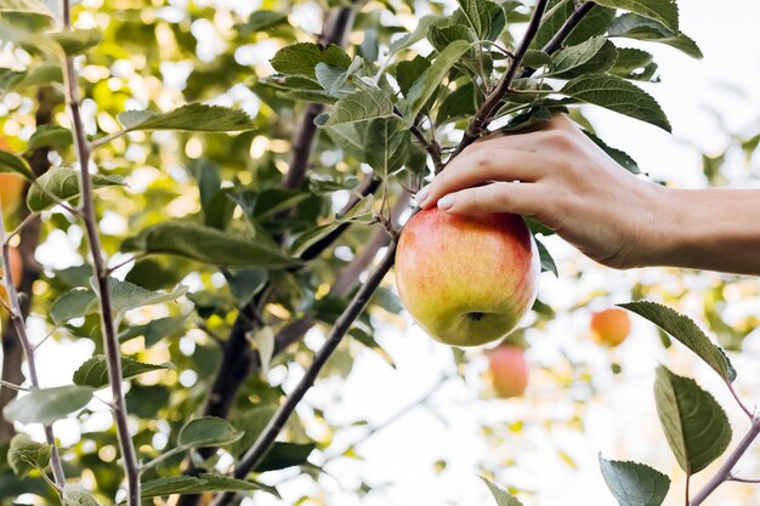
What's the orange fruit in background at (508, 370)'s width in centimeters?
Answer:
6.0 cm or so.
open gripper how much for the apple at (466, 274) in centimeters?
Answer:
About 8.8 cm.
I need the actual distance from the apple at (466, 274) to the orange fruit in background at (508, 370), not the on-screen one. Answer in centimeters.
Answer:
I'd say 70.3 cm.
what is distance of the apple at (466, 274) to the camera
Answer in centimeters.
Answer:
I'd say 83.6 cm.
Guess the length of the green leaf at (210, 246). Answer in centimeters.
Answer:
8.5 cm or so.
